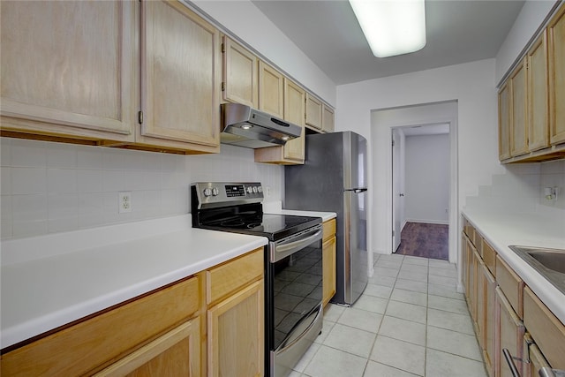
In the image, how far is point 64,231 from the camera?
3.82 ft

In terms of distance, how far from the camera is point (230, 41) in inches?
65.8

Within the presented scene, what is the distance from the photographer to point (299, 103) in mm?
2492

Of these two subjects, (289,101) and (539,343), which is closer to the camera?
(539,343)

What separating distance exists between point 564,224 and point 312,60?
2.45 m

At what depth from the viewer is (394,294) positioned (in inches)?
107

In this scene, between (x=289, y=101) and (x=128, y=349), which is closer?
(x=128, y=349)

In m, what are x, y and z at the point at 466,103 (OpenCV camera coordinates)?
(1.90, -0.88, 2.74)

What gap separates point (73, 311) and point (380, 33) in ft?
7.46

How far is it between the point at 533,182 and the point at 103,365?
3.36 metres

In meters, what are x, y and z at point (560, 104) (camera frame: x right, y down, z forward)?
(1.49, -0.45, 1.43)

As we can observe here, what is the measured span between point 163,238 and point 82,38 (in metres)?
0.95

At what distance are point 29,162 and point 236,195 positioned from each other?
1.18 m

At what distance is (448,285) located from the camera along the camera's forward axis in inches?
114

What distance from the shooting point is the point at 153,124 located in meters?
1.21

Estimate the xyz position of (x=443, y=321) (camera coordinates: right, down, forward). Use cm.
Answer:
(133, 110, 219)

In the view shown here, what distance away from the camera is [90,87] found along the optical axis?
990 millimetres

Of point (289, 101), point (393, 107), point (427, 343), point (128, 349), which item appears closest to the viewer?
point (128, 349)

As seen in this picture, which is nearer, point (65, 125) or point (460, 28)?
point (65, 125)

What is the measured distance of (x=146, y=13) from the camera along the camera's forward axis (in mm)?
1180

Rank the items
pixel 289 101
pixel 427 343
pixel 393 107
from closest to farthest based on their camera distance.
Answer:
pixel 427 343, pixel 289 101, pixel 393 107

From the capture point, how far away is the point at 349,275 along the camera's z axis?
8.19 ft

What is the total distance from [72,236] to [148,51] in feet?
2.91
